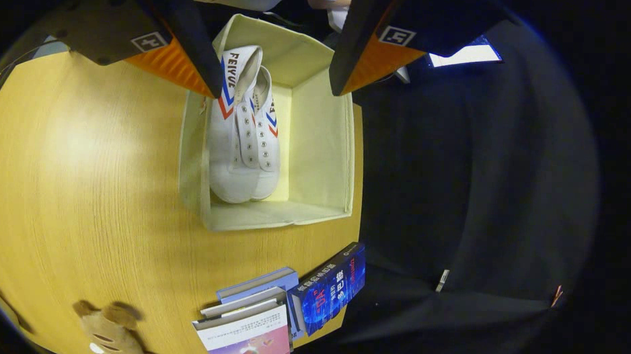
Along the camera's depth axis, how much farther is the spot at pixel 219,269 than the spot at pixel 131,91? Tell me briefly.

It's 8.6 centimetres farther away.

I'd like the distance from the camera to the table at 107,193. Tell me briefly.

Somewhere near 15.6 centimetres.

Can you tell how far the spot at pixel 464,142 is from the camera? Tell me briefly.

Maybe 54.9 centimetres.

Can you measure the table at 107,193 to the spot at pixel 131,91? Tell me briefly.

I'd say 14.0 centimetres.

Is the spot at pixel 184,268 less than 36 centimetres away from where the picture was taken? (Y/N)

Y

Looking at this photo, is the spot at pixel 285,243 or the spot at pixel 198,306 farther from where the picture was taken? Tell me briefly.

Farther: the spot at pixel 285,243

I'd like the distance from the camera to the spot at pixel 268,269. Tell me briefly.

Its depth is about 31.5 centimetres.

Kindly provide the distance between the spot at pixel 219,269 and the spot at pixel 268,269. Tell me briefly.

About 8.4 centimetres apart.

